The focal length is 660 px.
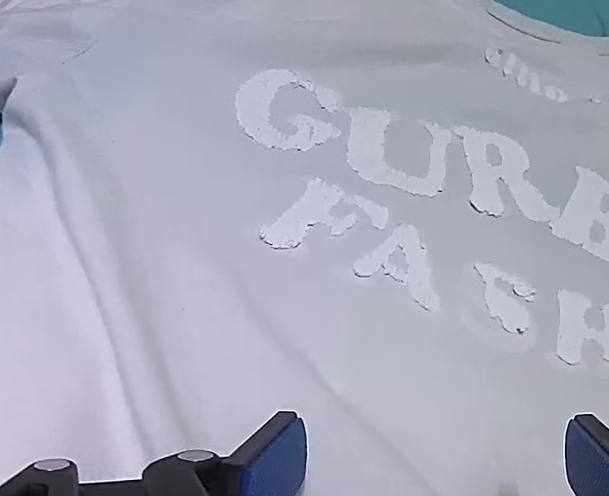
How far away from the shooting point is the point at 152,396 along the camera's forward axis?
190mm

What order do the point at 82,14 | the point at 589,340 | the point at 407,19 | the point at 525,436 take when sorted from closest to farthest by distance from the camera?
the point at 525,436, the point at 589,340, the point at 82,14, the point at 407,19

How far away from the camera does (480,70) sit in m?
0.37

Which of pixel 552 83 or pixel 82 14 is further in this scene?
pixel 552 83

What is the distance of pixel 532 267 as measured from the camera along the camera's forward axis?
0.29 meters

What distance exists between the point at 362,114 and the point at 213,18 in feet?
0.34

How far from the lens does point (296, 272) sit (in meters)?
0.25

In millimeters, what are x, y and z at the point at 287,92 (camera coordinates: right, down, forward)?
(-10, -77, 323)

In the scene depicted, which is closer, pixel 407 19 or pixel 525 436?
pixel 525 436

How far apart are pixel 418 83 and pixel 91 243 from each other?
0.20 metres

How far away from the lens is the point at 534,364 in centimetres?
25.5

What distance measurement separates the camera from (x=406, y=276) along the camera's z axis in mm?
267

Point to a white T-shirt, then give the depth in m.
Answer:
(395, 203), 0.292 m

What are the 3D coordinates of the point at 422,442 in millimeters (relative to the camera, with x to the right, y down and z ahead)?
(39, 67, 217)

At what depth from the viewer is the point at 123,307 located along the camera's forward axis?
0.693ft

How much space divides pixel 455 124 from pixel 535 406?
0.522ft

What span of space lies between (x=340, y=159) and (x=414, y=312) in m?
0.08

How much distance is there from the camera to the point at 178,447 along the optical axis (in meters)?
0.18
